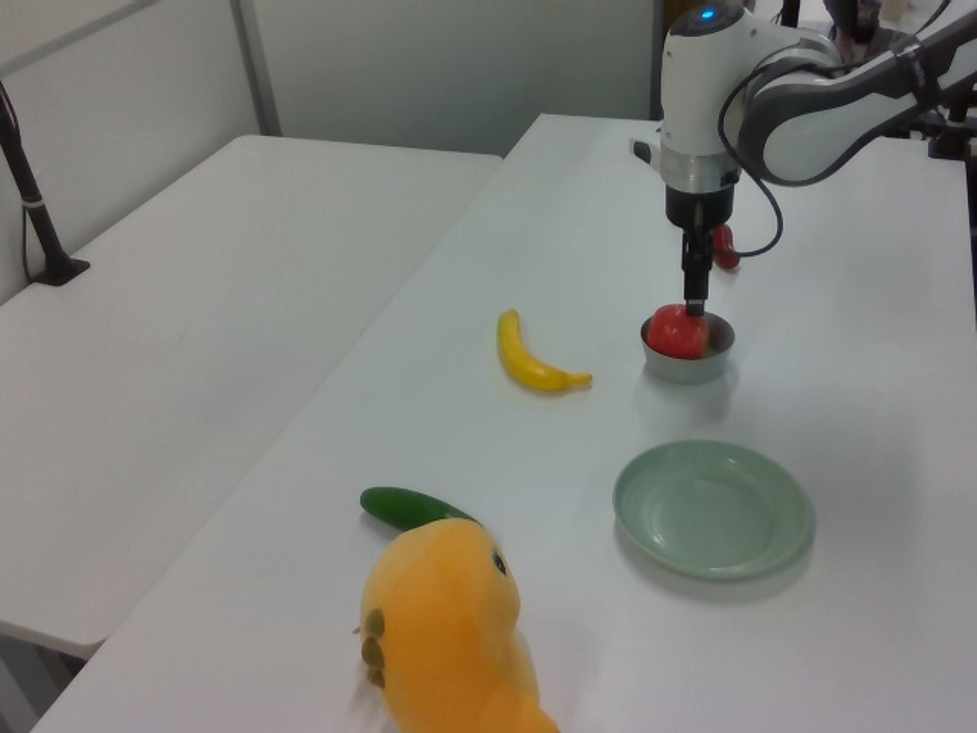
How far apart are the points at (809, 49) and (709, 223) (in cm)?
21.2
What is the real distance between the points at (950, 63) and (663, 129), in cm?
28.5
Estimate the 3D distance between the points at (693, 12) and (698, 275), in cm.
27.9
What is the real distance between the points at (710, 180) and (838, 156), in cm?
15.8
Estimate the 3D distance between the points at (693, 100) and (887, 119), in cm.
18.4
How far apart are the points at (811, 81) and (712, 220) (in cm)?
21.4
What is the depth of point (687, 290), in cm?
106.0
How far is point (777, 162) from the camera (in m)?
0.861
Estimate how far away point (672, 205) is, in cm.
104.1
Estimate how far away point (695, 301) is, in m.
1.092
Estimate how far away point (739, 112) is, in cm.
95.0
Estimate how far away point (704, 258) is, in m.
1.031
